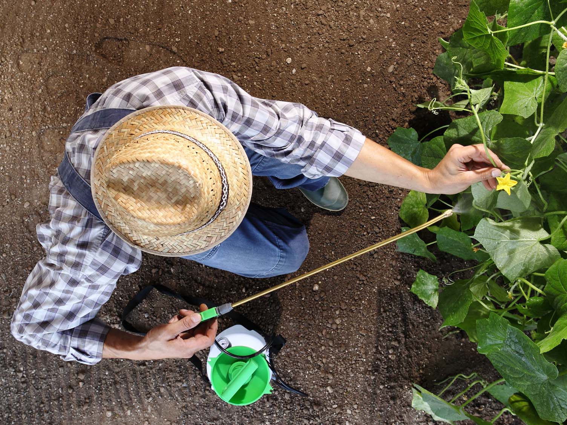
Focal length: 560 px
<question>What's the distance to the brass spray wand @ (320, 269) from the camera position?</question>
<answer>About 4.1 ft.</answer>
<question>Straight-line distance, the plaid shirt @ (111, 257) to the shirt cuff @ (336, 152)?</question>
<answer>About 1.6 ft.</answer>
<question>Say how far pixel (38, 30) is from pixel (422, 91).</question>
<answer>About 3.6 ft.</answer>
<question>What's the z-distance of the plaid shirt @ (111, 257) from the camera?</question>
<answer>About 3.6 ft.</answer>
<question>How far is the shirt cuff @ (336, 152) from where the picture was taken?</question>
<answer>About 3.7 ft.</answer>
